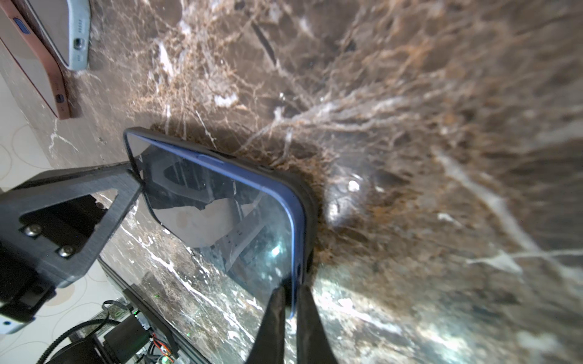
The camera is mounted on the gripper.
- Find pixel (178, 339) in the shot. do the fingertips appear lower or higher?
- higher
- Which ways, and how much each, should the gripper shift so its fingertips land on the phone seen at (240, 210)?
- left by 2.2 centimetres, up by 3.4 centimetres, forward by 1.7 centimetres
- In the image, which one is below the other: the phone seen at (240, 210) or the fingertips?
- the fingertips
